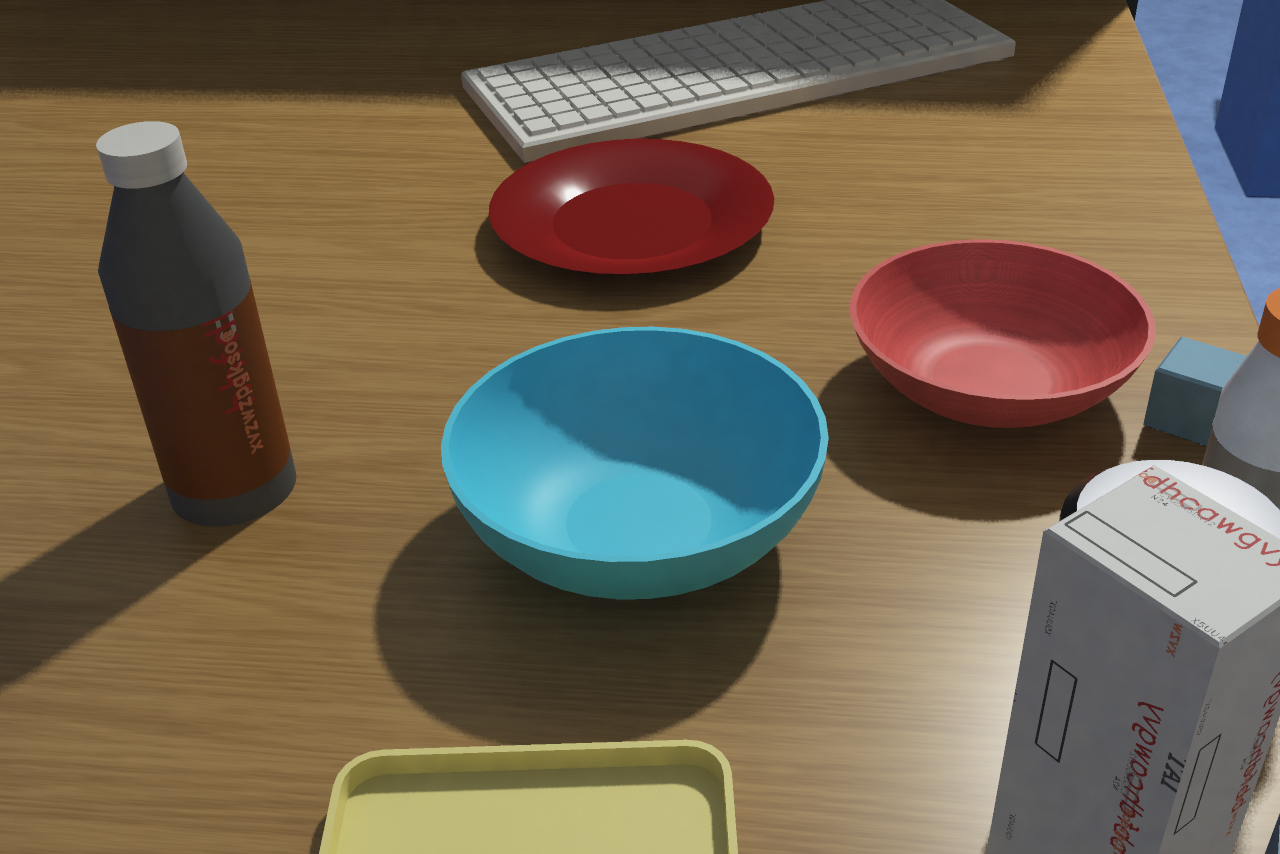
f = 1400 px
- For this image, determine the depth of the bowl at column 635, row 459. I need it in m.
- 0.617 m
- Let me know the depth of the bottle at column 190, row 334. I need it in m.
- 0.542 m
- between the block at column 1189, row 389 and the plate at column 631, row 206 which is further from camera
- the plate
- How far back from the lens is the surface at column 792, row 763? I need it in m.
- 0.485 m
